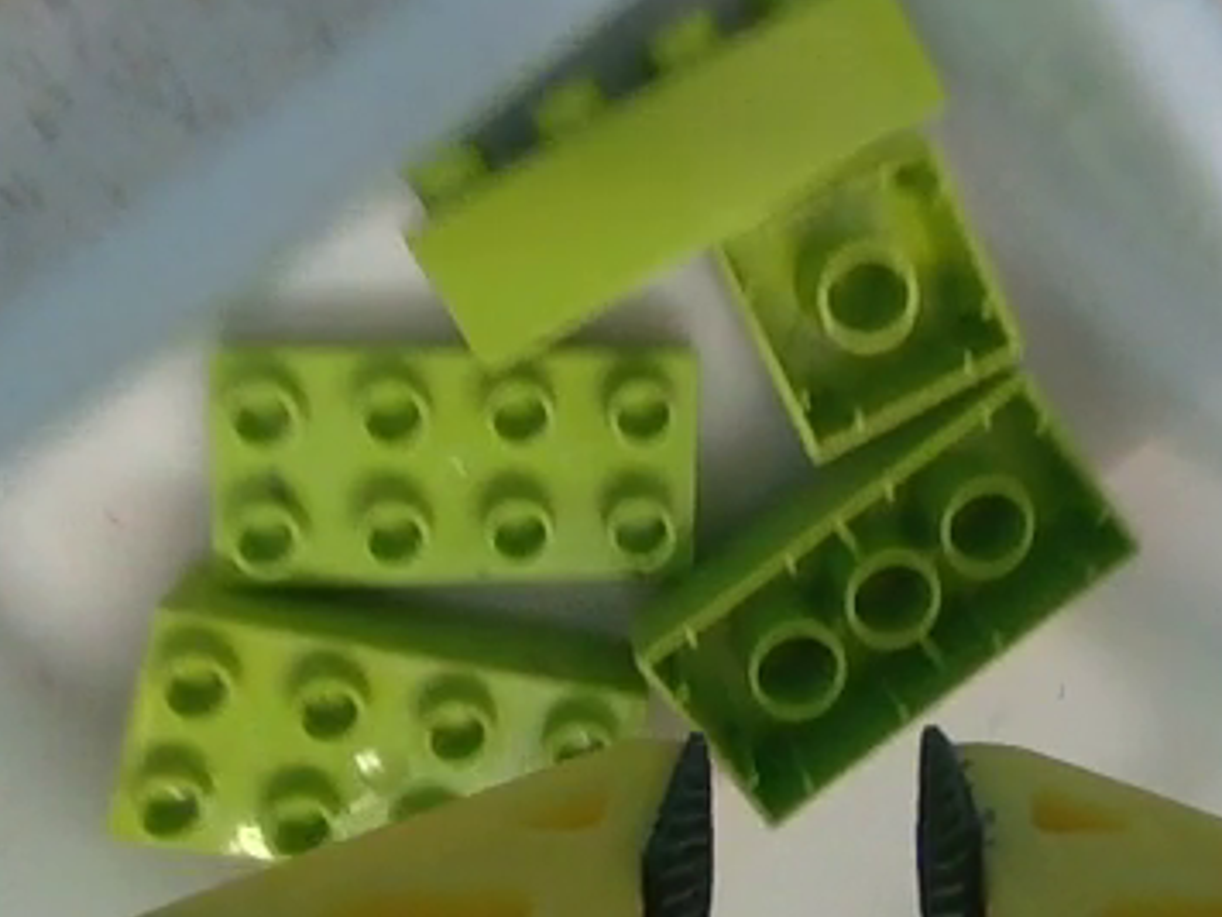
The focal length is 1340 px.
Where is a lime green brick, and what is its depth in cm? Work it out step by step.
Pixel: (643, 180)
Edges: (437, 281), (902, 15)
Apparent span = sqrt((902 - 437)^2 + (281 - 15)^2) = 536 px
True span: about 6.2 cm
Depth = focal length * true span / apparent span = 1340 * 6.2 / 536 = 15.5 cm
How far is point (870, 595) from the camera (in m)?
0.179
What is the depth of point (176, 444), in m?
0.182
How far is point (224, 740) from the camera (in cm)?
16.9
